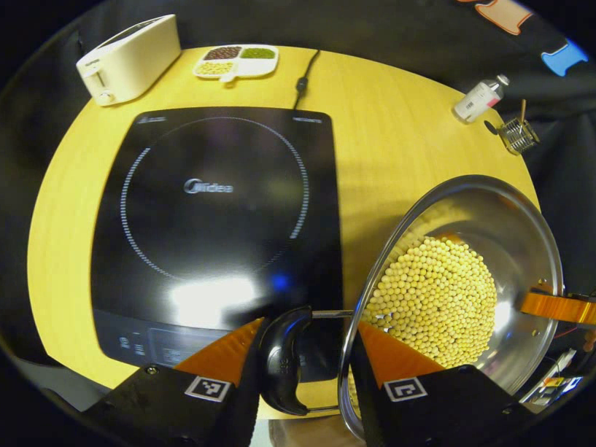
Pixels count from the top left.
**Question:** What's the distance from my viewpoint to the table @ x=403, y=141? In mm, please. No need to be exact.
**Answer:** around 339 millimeters

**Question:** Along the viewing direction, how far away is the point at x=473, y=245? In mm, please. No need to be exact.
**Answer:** around 192 millimeters

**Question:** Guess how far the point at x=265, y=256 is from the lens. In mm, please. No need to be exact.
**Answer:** around 211 millimeters

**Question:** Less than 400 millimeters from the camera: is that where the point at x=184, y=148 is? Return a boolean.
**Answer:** true

